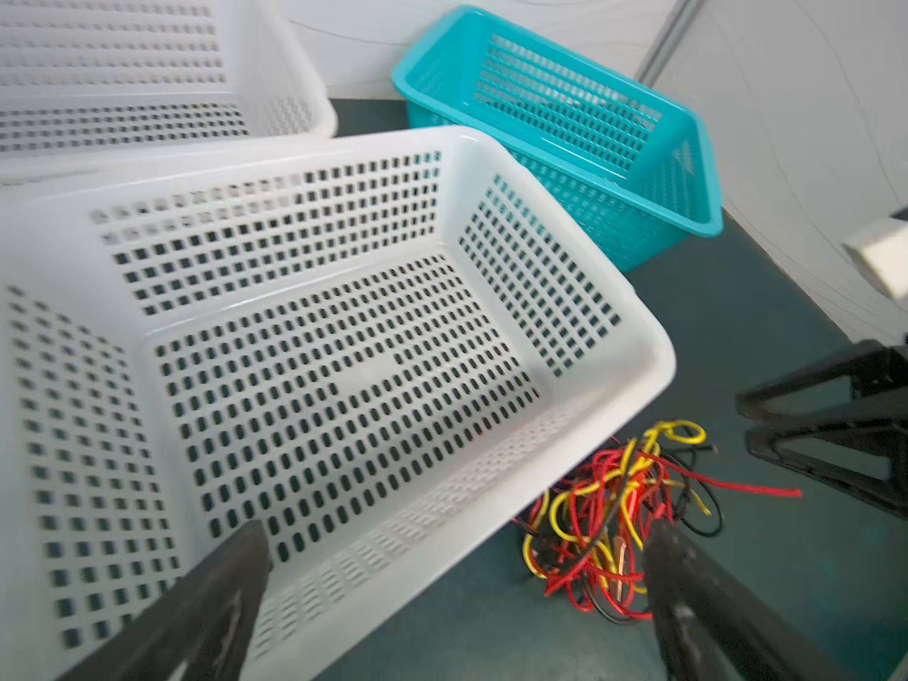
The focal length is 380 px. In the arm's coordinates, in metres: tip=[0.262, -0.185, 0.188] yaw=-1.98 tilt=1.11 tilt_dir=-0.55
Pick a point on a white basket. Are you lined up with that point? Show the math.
White basket: at (333, 341)
Where the gripper would land if it went straight down: (403, 575)
Offset right in the picture ≈ -0.055 m
Offset up in the picture ≈ 0.159 m
Picture right, in the arm's axes = (cos(yaw), sin(yaw)) = (cos(-1.98), sin(-1.98)) = (-0.398, -0.917)
Picture up, in the arm's axes = (-sin(yaw), cos(yaw)) = (0.917, -0.398)
Move = offset right × picture right + offset up × picture up = -0.055 × (-0.398, -0.917) + 0.159 × (0.917, -0.398) = (0.168, -0.013) m
New position = tip + move = (0.262, -0.185) + (0.168, -0.013) = (0.430, -0.198) m
Length of the move = √(0.168² + (-0.013)²) = 0.169 m
Lined up (within 0.02 m)? 0.169 ≥ 0.02, so no
